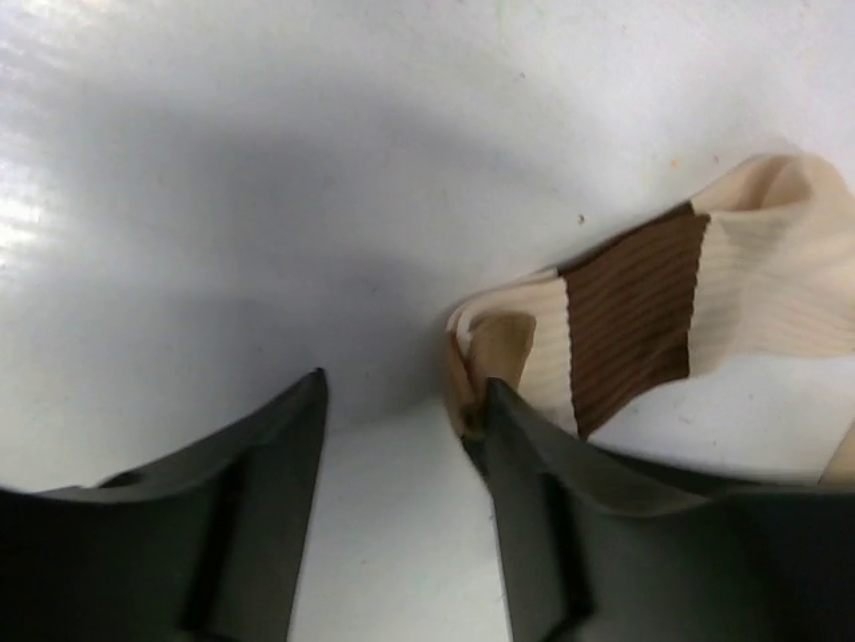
Side offset from my fingertips to the sock at (x=746, y=268)?
A: left 13.2 cm
B: right 13.2 cm
Answer:
B
Does the TCP fall short of the sock at (x=746, y=268) after 12 cm along its heading?
A: Yes
B: No
Answer:
B
